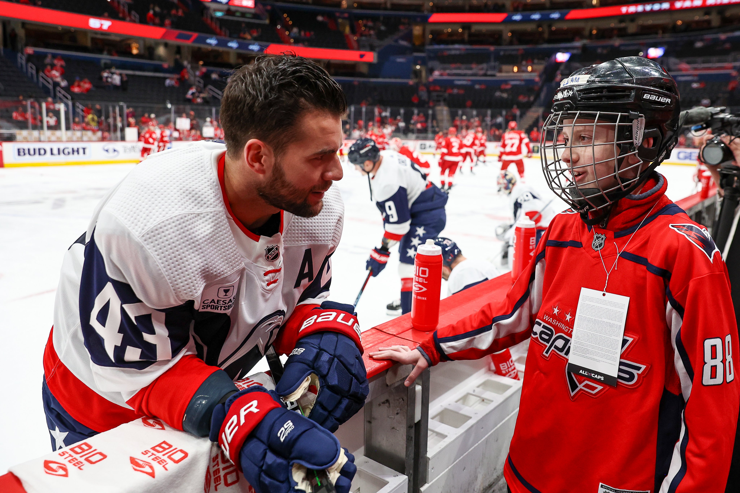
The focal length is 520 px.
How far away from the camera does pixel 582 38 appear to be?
3102 cm

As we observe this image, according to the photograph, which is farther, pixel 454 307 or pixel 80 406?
pixel 454 307

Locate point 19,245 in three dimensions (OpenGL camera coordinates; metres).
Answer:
(-3.60, 0.01, -5.30)

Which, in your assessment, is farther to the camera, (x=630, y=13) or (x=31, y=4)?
(x=630, y=13)

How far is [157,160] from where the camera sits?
107cm

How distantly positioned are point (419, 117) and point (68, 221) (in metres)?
19.5

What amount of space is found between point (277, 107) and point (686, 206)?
4.95 metres

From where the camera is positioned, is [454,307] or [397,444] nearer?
[397,444]

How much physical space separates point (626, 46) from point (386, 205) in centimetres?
2982

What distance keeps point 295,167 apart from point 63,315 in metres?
0.60

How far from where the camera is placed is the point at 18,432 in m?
2.19

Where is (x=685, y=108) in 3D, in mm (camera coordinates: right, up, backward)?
(13062, 5699, -21391)

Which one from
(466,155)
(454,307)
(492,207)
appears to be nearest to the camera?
(454,307)

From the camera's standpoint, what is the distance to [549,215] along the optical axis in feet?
13.9

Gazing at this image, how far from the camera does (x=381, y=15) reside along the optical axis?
32.4 m

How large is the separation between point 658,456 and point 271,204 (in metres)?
0.95

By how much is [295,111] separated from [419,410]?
89cm

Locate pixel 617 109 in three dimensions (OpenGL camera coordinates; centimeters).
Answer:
(53, 29, -111)

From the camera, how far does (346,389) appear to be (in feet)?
3.44

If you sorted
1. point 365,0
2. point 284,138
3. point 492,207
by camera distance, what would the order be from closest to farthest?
point 284,138
point 492,207
point 365,0

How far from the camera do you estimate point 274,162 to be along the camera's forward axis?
104 centimetres

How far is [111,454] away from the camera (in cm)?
86

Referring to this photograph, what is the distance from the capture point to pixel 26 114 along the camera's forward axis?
13344mm
